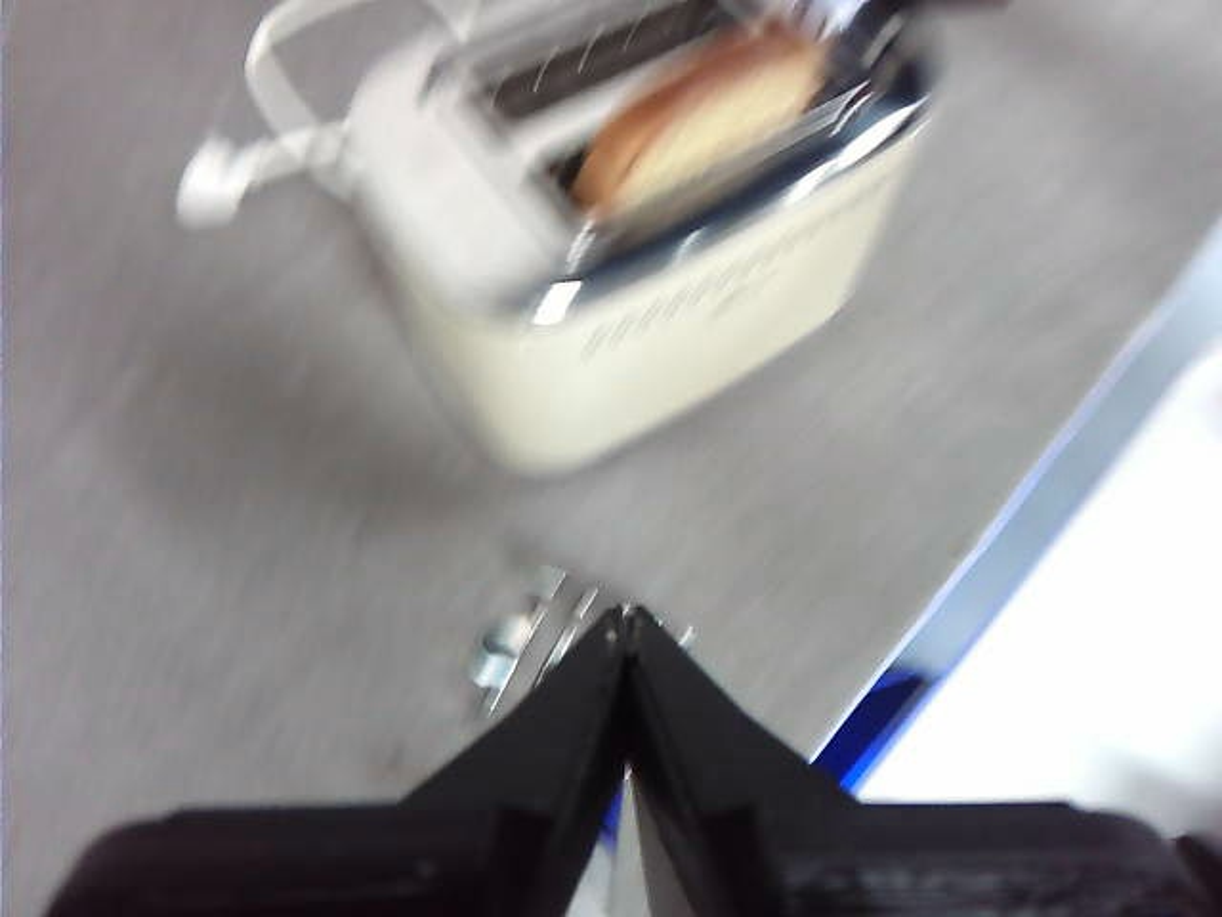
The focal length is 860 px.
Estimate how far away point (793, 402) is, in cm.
52.0
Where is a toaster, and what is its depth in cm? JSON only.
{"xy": [569, 329], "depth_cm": 34.0}
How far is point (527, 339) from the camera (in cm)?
33.8
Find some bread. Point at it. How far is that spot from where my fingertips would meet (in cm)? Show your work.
Where the fingertips would meet: pixel (624, 634), depth: about 13.3 cm
Bread: pixel (745, 86), depth: about 33.4 cm
Ahead = object depth - fingertip depth = 33.4 - 13.3 = 20.1 cm
Right of the fingertips: about 4.6 cm
Down from the fingertips: about -17.0 cm
Distance = sqrt(ahead^2 + right^2 + down^2) = sqrt(20.1^2 + 4.6^2 + (-17.0)^2) = 26.7 cm
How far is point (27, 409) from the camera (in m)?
0.501
